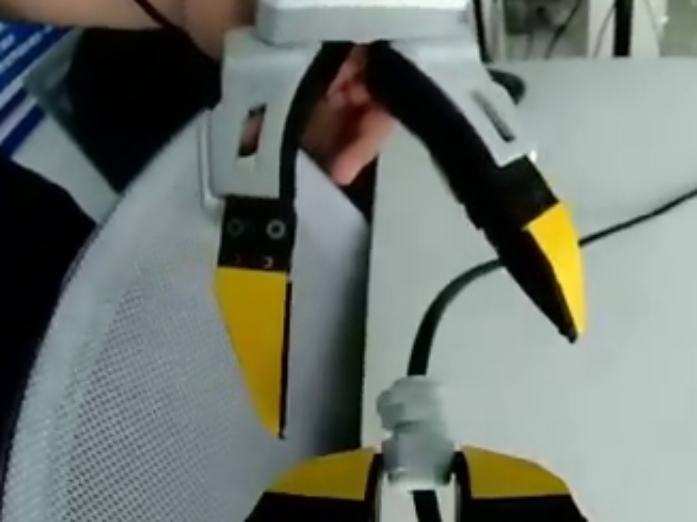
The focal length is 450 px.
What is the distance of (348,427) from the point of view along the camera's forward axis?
1.009 ft

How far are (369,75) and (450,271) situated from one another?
0.209 meters

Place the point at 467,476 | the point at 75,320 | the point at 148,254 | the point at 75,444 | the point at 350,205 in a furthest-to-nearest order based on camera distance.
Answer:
the point at 350,205, the point at 148,254, the point at 75,320, the point at 75,444, the point at 467,476

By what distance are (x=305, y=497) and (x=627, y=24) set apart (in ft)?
2.622

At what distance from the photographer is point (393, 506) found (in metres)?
0.246

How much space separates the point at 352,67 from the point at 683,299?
287 millimetres

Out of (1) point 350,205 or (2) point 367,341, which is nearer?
(2) point 367,341

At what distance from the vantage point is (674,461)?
0.674 feet

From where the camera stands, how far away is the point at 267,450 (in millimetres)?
275

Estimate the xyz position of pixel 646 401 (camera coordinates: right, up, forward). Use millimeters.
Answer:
(190, -96, 237)

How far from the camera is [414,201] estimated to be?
0.407 m

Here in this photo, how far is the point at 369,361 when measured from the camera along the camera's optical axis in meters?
0.315

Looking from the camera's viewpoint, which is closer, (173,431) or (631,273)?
(173,431)

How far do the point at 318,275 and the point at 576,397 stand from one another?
0.712 ft

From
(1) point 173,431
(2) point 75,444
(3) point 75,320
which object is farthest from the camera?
(1) point 173,431

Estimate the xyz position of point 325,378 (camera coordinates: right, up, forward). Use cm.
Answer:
(-1.8, -8.7, 32.7)

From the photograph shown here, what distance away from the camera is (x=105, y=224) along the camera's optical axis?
24.4cm

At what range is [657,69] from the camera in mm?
460

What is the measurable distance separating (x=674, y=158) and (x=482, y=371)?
0.994 feet

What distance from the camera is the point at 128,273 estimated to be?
0.249 meters

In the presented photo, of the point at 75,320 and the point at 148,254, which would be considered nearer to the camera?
the point at 75,320

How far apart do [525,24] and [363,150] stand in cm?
246.2

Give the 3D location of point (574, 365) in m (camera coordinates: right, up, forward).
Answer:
(0.149, -0.073, 0.270)
